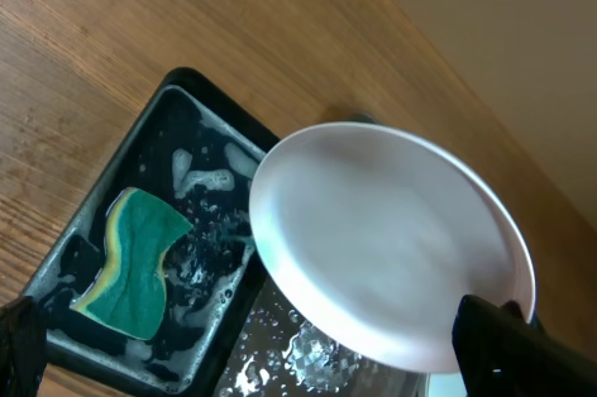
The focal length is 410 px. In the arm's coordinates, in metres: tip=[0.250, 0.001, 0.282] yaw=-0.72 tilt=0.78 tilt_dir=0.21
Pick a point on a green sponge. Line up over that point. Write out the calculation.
Green sponge: at (124, 299)
Where the gripper would land: (71, 251)
Error right in the picture ≈ 0.045 m
Error up in the picture ≈ -0.041 m
Picture right, in the arm's axes = (cos(yaw), sin(yaw)) = (cos(-0.72), sin(-0.72)) = (0.752, -0.659)
Picture up, in the arm's axes = (-sin(yaw), cos(yaw)) = (0.659, 0.752)
Move = error right * picture right + error up * picture up = 0.045 * (0.752, -0.659) + (-0.041) * (0.659, 0.752) = (0.007, -0.060) m
Target = tip + move = (0.250, 0.001) + (0.007, -0.060) = (0.257, -0.059) m
Length of the move = sqrt(0.007^2 + (-0.060)^2) = 0.060 m
Lined up already (within 0.02 m)? 0.060 >= 0.02, so no
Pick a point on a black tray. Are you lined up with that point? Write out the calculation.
Black tray: at (166, 367)
Where the gripper would land: (71, 251)
Error right in the picture ≈ 0.089 m
Error up in the picture ≈ -0.106 m
Picture right, in the arm's axes = (cos(yaw), sin(yaw)) = (cos(-0.72), sin(-0.72)) = (0.752, -0.659)
Picture up, in the arm's axes = (-sin(yaw), cos(yaw)) = (0.659, 0.752)
Move = error right * picture right + error up * picture up = 0.089 * (0.752, -0.659) + (-0.106) * (0.659, 0.752) = (-0.003, -0.138) m
Target = tip + move = (0.250, 0.001) + (-0.003, -0.138) = (0.247, -0.137) m
Length of the move = sqrt((-0.003)^2 + (-0.138)^2) = 0.138 m
Lined up (within 0.02 m)? 0.138 >= 0.02, so no
